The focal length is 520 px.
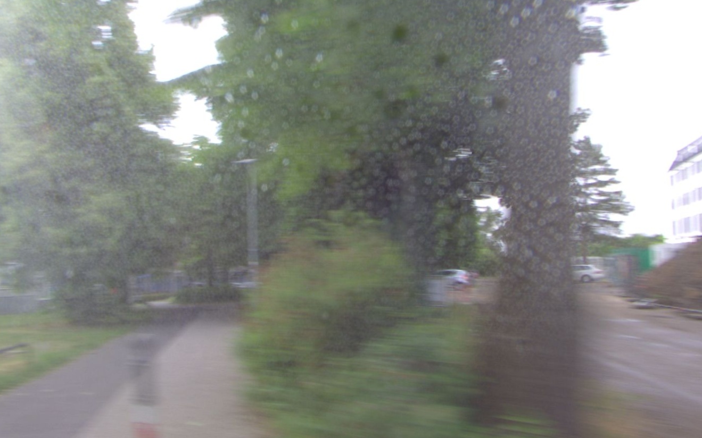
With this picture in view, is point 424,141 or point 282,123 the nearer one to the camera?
point 282,123

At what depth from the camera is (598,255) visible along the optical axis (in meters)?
2.68

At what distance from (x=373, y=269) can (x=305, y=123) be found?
9.43 feet

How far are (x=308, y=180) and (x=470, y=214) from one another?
1459 centimetres

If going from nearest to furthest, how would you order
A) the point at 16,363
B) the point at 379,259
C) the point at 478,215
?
the point at 379,259 → the point at 16,363 → the point at 478,215

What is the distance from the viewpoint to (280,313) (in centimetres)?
555

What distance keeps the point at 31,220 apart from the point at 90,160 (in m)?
2.63

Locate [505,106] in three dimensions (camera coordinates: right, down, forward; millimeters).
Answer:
(828, -581, 2981)

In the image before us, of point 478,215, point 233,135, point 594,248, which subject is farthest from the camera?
point 478,215

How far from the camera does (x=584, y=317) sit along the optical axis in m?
2.61

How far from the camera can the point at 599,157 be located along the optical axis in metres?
2.82

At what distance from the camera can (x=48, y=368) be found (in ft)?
26.2

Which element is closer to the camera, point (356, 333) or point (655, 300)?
point (356, 333)

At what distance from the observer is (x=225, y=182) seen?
56.1 ft

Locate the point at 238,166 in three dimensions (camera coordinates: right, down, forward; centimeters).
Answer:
(-384, -172, 1760)

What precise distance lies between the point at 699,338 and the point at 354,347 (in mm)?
8586

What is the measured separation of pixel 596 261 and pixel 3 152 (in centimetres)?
1820

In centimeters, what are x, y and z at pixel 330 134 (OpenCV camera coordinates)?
(-14, -51, 335)

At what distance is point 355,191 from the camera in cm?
1549

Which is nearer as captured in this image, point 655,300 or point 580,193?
point 580,193

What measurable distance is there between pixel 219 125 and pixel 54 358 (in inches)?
290

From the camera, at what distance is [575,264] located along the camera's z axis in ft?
8.77

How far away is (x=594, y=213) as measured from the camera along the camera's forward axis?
9.13 ft
